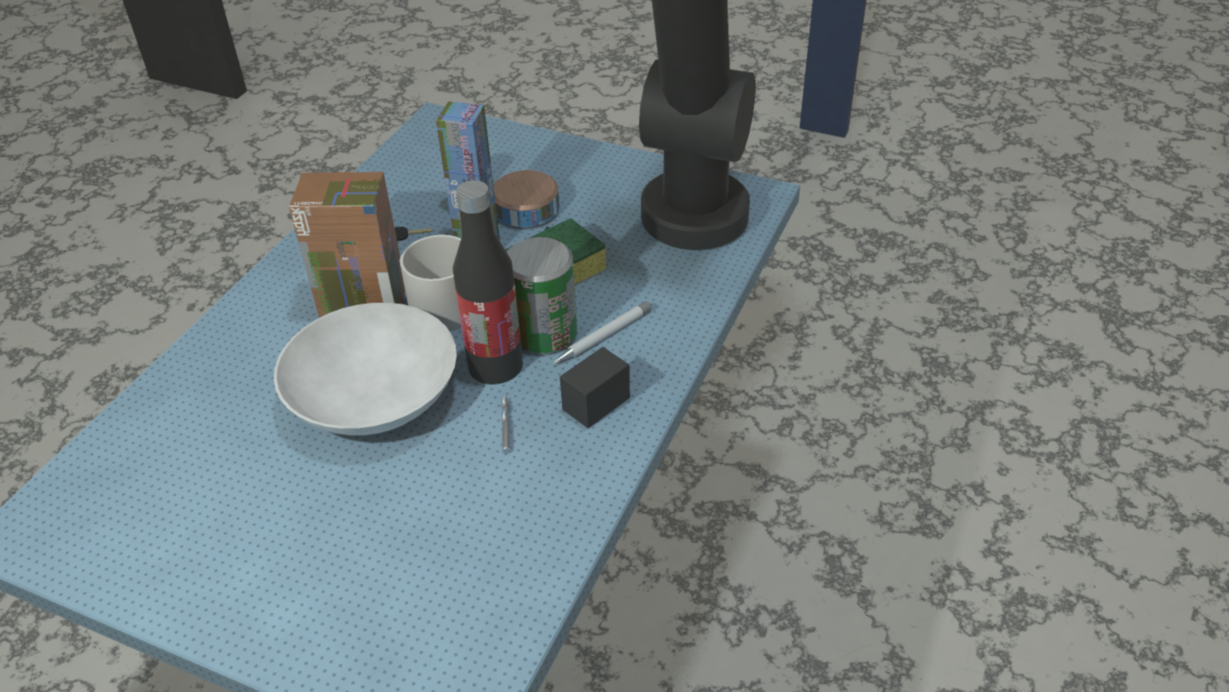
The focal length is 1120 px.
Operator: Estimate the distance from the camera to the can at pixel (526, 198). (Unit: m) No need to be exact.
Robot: 1.4m
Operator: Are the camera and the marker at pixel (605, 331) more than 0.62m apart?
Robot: Yep
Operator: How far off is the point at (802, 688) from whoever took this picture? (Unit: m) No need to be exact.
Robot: 1.6m
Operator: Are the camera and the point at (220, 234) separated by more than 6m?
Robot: Nope
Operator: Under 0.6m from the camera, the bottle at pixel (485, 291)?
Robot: Nope
